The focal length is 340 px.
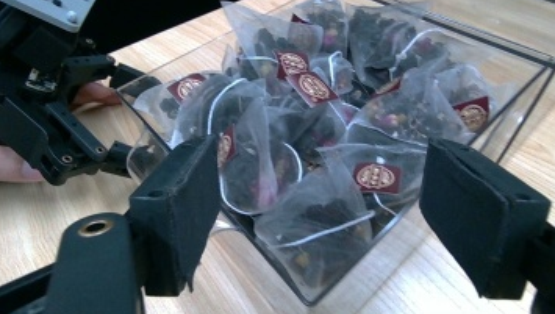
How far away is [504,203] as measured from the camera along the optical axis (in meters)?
0.067

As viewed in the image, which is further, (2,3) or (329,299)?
(2,3)

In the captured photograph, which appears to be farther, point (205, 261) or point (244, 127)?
point (205, 261)

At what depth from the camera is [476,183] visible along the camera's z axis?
7.5 centimetres

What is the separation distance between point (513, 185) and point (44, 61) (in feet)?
0.792

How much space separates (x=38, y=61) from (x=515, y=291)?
0.823 ft

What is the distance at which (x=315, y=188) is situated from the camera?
0.424 ft

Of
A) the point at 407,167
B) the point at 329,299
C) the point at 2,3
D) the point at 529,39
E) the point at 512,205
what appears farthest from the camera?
the point at 529,39

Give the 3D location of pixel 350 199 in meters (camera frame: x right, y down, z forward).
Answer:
(0.027, 0.016, 0.125)

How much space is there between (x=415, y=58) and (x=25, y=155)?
0.235 m

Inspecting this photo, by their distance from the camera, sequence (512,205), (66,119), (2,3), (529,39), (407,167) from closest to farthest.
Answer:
(512,205), (407,167), (2,3), (66,119), (529,39)

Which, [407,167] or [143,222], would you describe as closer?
[143,222]

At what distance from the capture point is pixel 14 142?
0.210 meters

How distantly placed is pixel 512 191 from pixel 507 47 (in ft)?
0.399

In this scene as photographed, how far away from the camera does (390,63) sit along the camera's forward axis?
0.188 meters

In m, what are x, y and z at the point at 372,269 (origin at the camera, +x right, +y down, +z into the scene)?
(0.040, 0.047, 0.142)

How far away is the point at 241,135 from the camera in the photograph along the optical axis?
0.148m

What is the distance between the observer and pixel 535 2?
28.4 centimetres

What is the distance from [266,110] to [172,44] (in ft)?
0.944

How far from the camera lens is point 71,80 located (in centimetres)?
25.6

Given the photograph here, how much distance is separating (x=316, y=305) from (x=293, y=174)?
57mm

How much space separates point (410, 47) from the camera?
0.182 metres

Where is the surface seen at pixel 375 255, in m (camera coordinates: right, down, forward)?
(0.037, 0.037, 0.128)
